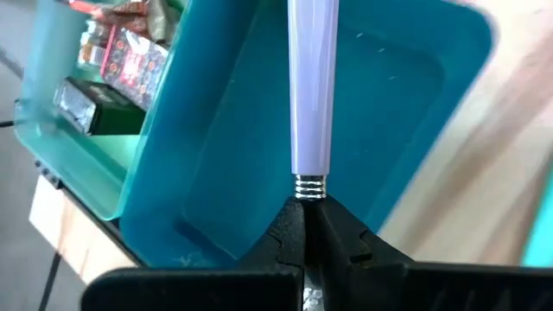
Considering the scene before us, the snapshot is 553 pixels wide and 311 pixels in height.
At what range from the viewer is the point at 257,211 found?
26.6 cm

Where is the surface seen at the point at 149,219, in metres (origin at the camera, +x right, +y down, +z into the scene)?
(-0.120, 0.058, 0.260)

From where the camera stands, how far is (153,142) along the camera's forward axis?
8.85 inches

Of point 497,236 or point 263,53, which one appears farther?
point 263,53

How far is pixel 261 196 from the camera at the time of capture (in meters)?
0.264

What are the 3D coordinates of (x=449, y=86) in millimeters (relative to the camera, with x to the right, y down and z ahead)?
(118, -49, 192)

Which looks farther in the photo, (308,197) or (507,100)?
(507,100)

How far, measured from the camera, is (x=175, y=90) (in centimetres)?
21.7

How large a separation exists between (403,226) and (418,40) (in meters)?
0.135

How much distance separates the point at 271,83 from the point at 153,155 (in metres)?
0.118

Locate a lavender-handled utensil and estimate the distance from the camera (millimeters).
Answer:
(312, 91), 90 millimeters

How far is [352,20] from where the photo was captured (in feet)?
0.698

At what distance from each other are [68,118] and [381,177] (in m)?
0.265

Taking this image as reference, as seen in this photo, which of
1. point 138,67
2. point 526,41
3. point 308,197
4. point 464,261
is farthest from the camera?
point 138,67

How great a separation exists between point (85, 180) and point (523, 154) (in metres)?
0.371

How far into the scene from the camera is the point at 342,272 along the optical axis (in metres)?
0.062

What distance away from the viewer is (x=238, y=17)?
23.1 centimetres

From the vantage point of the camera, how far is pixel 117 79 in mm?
259
